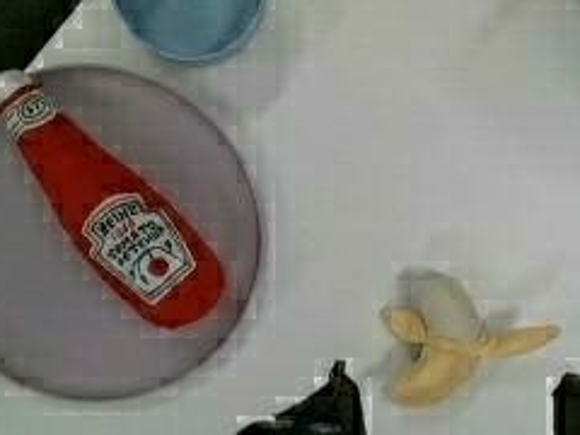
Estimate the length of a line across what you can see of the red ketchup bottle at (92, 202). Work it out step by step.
Actual span ≈ 6.1 cm
Edges: (66, 229), (127, 168)
Span in the image = √((127 - 66)² + (229 - 168)²) = 86 px
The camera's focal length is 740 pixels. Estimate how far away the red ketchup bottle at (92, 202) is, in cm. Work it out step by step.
Depth = focal length · actual span / span in the image = 740 · 6.1 / 86 = 52.5 cm
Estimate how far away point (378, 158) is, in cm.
58.2
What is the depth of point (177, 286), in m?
0.520
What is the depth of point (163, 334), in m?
0.571
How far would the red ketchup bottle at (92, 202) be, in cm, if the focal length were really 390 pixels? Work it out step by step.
Depth = focal length · actual span / span in the image = 390 · 6.1 / 86 = 27.7 cm
